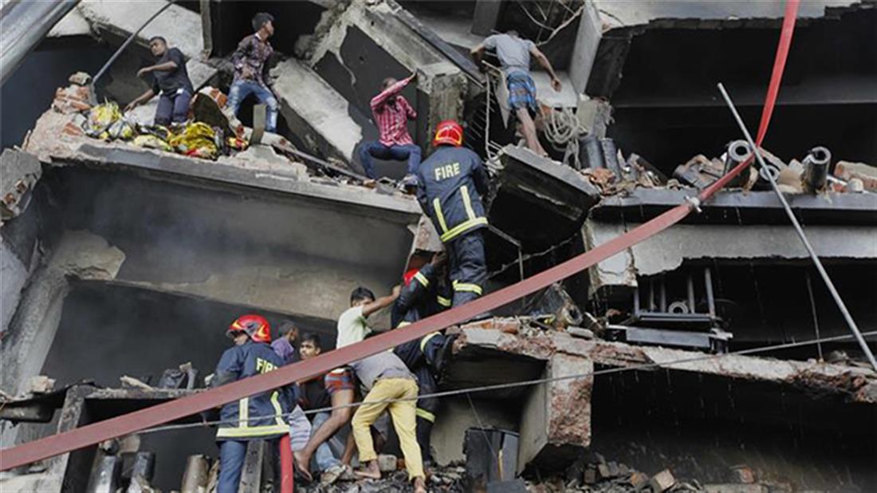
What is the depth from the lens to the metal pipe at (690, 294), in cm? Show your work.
Opposite edges: (688, 275), (692, 313)
Actual span across the line of sight ≈ 33.1 cm
Span in pixels = sqrt((692 - 688)^2 + (313 - 275)^2) = 38 px
Focal length ≈ 1050 px
Depth = focal length * actual span / span in pixels = 1050 * 33.1 / 38 = 914.6 cm
